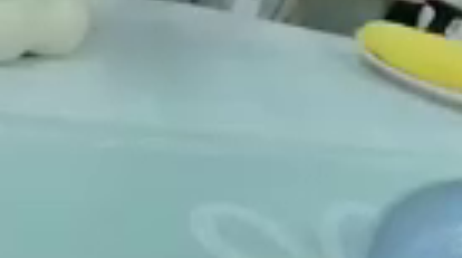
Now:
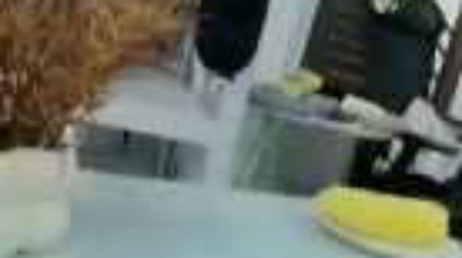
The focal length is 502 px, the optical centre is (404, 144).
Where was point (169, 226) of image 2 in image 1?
[197, 41]
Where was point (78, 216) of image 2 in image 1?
[98, 23]
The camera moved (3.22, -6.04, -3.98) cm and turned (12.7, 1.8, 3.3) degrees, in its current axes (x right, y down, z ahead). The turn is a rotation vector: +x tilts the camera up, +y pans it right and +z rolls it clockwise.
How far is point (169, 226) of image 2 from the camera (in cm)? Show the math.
In image 1: (197, 41)
Lens distortion: too large to triangulate
Estimated depth: about 44.9 cm
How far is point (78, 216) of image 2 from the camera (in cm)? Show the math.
In image 1: (98, 23)
Lens distortion: too large to triangulate
Estimated depth: about 40.1 cm
